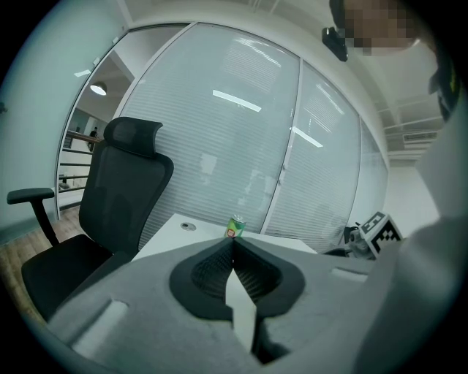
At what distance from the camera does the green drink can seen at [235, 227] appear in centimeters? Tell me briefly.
Looks like 39.7 centimeters.

